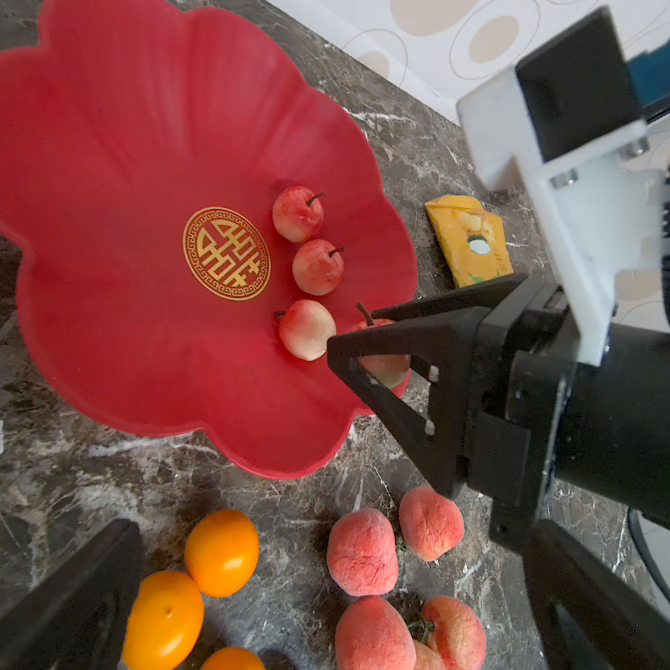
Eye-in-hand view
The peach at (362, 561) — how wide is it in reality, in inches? 1.5 in
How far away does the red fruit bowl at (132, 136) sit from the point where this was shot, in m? 0.218 m
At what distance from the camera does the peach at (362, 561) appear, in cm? 21.3 cm
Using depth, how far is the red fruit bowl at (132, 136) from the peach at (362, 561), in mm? 252 mm
